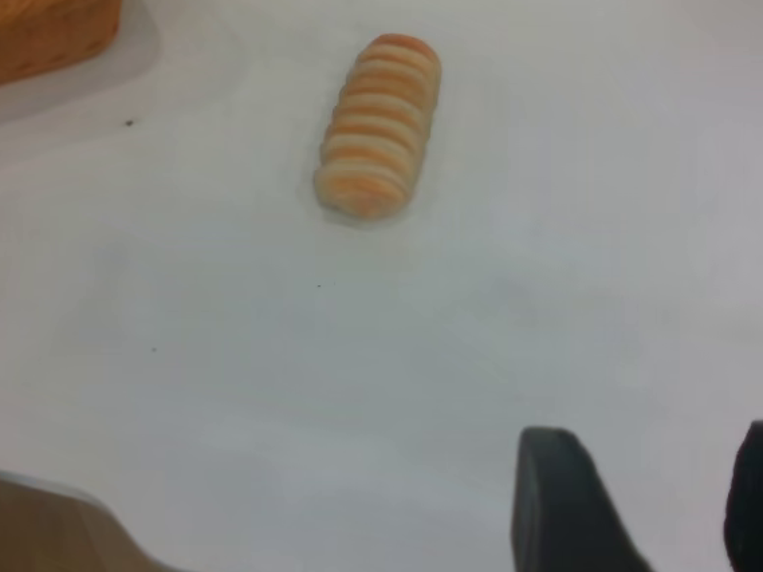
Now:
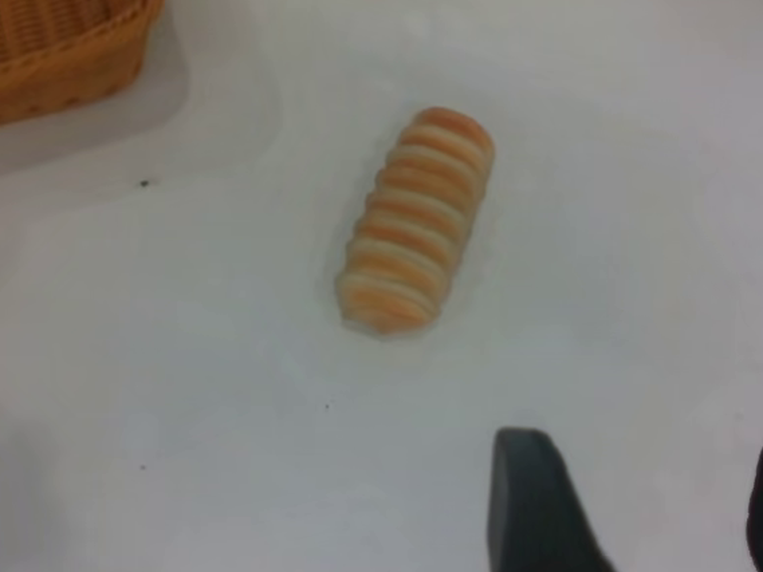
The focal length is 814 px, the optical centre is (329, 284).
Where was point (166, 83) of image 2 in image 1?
[142, 45]
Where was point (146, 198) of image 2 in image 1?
[133, 134]
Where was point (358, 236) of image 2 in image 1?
[330, 137]
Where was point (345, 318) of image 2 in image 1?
[326, 214]
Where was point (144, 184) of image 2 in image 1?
[129, 123]
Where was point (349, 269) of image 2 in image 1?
[325, 163]
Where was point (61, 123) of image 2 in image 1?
[48, 82]
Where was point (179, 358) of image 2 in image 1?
[178, 259]
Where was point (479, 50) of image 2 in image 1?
[416, 1]
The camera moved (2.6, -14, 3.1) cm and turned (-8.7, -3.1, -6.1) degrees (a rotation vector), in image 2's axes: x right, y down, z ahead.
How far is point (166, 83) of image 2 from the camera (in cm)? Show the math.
Same point in image 1: (142, 45)
Lens distortion: small
Corrected for the turn = (142, 45) rotated by (8.7, 3.1, 6.1) degrees = (212, -111)
Shift in y = -111 - 83 = -194 px
Pixels from centre = -111 - 284 = -395 px
Depth = (focal length × move down - pixels from centre × move ahead) / shift = (814 × (-14) - (-395) × 3.1) / (-194) = (-11396 - (-1224.5)) / (-194) = -10171.5 / (-194) = 52.4 cm
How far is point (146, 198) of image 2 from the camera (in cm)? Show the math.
Same point in image 1: (133, 134)
Lens distortion: small
Corrected for the turn = (133, 134) rotated by (8.7, 3.1, 6.1) degrees = (196, -15)
Shift in y = -15 - 198 = -213 px
Pixels from centre = -15 - 284 = -299 px
Depth = (focal length × move down - pixels from centre × move ahead) / shift = (814 × (-14) - (-299) × 3.1) / (-213) = (-11396 - (-926.9)) / (-213) = -10469.1 / (-213) = 49.2 cm
